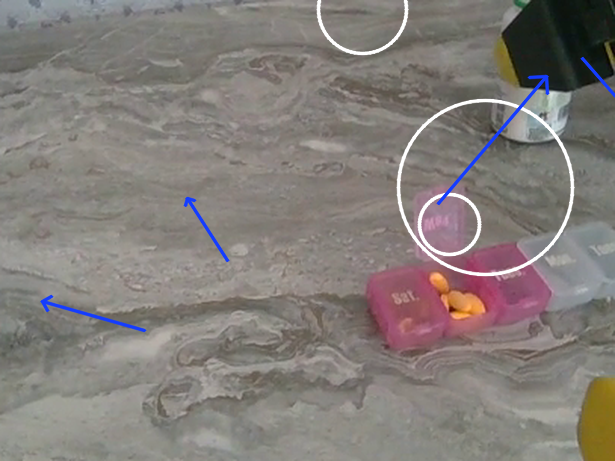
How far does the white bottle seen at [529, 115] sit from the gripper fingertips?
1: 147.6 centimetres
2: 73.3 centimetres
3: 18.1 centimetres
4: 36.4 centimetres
4

